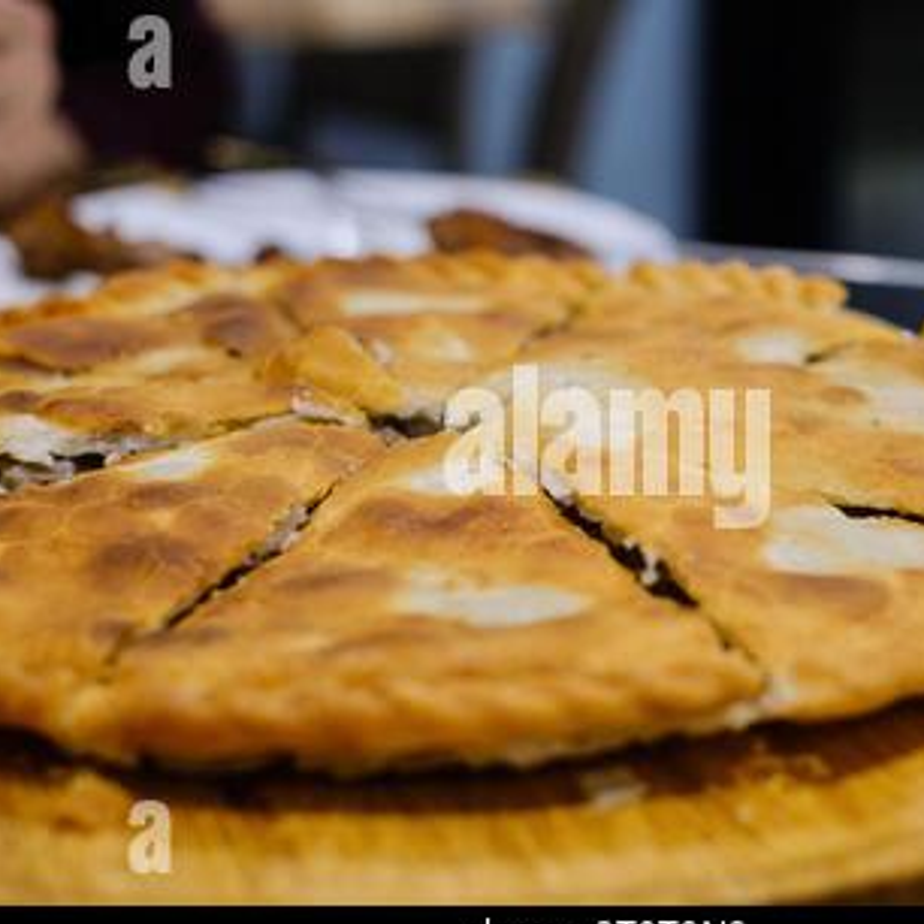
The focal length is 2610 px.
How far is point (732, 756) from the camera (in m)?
0.489
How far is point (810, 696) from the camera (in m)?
0.485
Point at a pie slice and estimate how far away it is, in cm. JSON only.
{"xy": [421, 641], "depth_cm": 48.5}
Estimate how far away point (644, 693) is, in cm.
47.5
